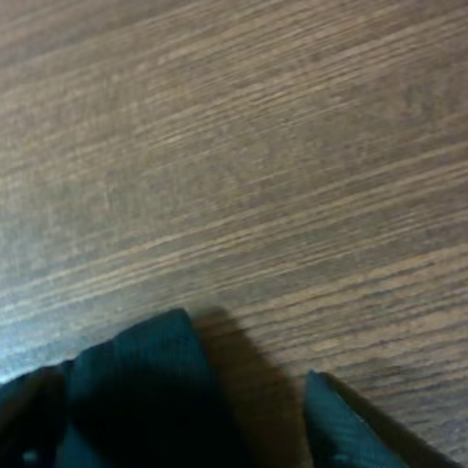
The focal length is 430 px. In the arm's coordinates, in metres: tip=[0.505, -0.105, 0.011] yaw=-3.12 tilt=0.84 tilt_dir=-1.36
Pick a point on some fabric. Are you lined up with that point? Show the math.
Fabric: pixel (130, 413)
Going straight down, the gripper lands at: (198, 393)
Offset right in the picture ≈ -0.018 m
Offset up in the picture ≈ -0.005 m
Picture right, in the arm's axes = (cos(yaw), sin(yaw)) = (cos(-3.12), sin(-3.12)) = (-1.000, -0.022)
Picture up, in the arm's axes = (-sin(yaw), cos(yaw)) = (0.022, -1.000)
Move = offset right × picture right + offset up × picture up = -0.018 × (-1.000, -0.022) + (-0.005) × (0.022, -1.000) = (0.018, 0.005) m
Target = tip + move = (0.505, -0.105) + (0.018, 0.005) = (0.523, -0.100) m
Distance to move = √(0.018² + 0.005²) = 0.019 m
Lined up (within 0.02 m)? 0.019 < 0.02, so yes
